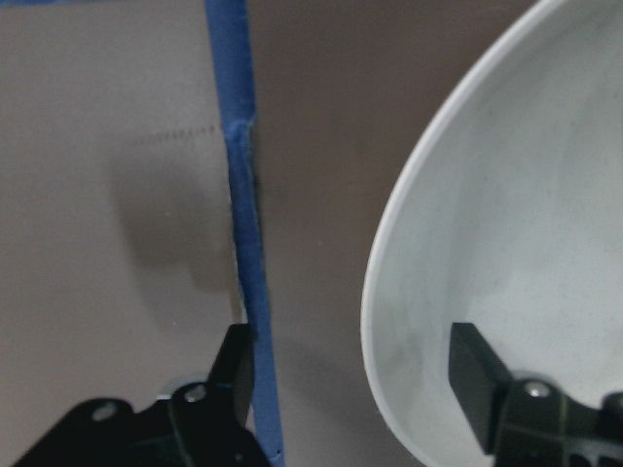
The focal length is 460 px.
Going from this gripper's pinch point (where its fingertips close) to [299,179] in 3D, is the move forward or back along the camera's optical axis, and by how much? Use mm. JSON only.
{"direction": "back", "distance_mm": 22}

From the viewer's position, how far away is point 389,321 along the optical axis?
0.152 m

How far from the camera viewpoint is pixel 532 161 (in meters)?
0.144

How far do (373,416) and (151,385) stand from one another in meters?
0.088

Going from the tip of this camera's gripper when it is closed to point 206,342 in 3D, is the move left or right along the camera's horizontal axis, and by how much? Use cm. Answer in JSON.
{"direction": "left", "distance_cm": 5.1}

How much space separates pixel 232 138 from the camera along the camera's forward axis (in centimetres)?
12.9

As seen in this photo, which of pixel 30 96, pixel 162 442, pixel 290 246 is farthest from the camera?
pixel 290 246

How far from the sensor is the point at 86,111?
0.121m

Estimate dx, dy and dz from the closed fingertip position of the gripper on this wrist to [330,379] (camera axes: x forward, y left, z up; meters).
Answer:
(0.015, 0.007, -0.018)

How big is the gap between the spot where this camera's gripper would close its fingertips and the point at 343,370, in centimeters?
2.0

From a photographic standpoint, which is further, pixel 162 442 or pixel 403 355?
pixel 403 355

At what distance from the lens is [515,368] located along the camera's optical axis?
0.579ft

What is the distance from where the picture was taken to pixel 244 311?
6.12 inches

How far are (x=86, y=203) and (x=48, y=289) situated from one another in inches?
1.31

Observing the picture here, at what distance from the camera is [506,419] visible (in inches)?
3.55

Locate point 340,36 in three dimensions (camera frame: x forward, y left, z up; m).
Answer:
(0.121, -0.006, 0.052)

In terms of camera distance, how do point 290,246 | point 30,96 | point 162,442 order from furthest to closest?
point 290,246, point 30,96, point 162,442

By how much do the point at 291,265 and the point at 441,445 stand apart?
84mm

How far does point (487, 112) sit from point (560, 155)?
1.26 inches

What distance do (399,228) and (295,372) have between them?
7.0 cm

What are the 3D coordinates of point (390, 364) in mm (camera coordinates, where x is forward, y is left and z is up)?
(151, -24, -44)

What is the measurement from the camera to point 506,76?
0.128m

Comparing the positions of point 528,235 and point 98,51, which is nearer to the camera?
point 98,51

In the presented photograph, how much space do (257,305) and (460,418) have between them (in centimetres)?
8.8

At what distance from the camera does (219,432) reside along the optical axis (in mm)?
85

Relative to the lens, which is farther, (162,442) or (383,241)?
(383,241)

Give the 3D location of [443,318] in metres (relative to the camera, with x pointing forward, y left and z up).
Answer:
(0.164, -0.045, -0.031)
